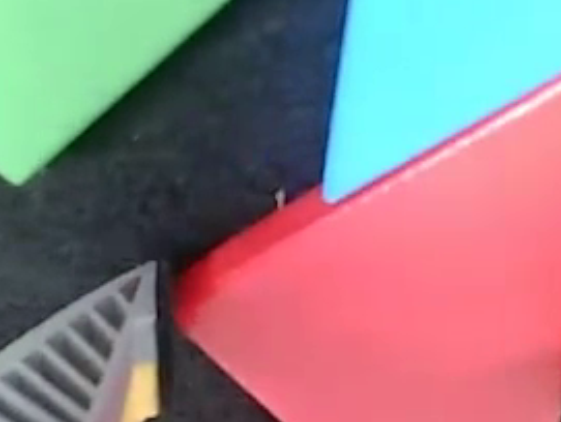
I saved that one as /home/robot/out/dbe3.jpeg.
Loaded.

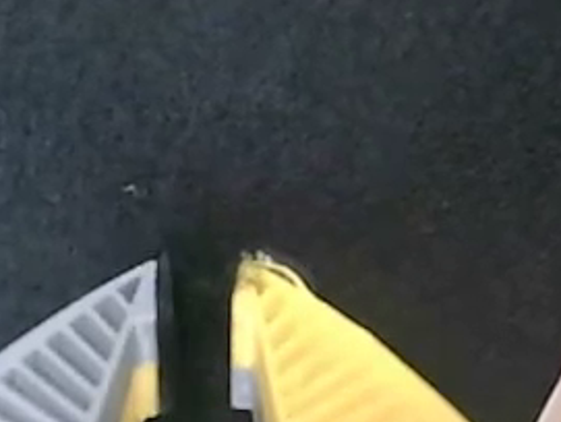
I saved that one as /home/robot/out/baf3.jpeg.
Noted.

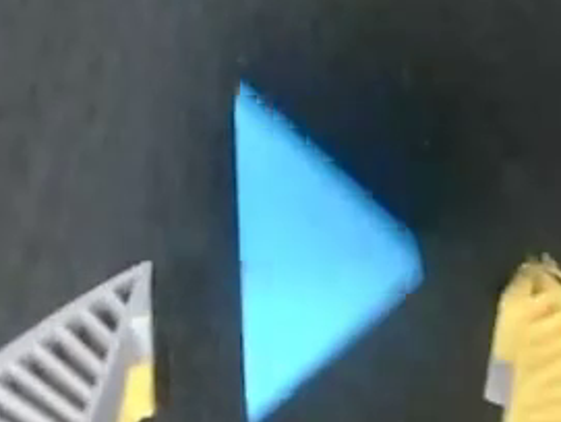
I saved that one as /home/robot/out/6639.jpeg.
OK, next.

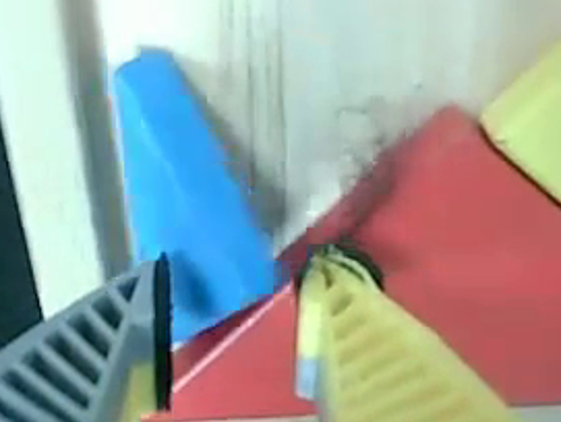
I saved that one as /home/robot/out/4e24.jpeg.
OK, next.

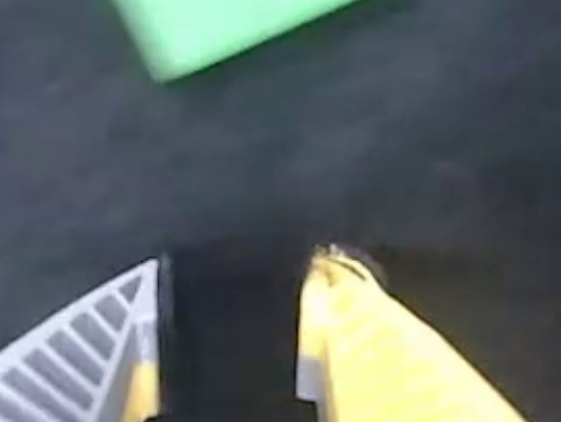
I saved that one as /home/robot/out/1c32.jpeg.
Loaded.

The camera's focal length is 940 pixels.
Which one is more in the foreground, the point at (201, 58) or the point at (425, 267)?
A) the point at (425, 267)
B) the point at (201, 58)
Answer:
B
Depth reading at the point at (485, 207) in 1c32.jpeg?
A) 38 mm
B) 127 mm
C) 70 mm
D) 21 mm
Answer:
B
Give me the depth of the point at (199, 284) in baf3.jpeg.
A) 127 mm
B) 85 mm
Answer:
A
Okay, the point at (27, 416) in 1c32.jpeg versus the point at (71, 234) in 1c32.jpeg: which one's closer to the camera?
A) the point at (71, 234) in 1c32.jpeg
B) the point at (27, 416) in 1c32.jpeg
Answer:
B
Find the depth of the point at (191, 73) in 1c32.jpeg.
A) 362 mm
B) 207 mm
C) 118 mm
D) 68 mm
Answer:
C
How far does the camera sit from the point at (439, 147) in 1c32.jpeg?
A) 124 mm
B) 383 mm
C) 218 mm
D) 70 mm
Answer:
A
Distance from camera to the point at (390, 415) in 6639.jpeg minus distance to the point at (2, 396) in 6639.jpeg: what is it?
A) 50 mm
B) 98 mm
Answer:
A
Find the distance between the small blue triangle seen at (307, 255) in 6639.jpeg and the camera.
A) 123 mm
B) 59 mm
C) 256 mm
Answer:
A
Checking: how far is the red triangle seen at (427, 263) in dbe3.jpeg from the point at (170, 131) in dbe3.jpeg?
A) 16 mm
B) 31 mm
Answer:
B
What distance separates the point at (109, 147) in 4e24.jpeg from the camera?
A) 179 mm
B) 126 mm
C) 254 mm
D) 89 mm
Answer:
B
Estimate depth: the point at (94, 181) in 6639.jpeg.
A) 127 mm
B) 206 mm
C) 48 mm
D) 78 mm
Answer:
A
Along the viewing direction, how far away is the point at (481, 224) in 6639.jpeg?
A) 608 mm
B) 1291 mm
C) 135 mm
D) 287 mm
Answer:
C
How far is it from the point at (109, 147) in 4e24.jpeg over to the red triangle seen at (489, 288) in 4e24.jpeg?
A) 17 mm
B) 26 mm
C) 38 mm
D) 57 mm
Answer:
D
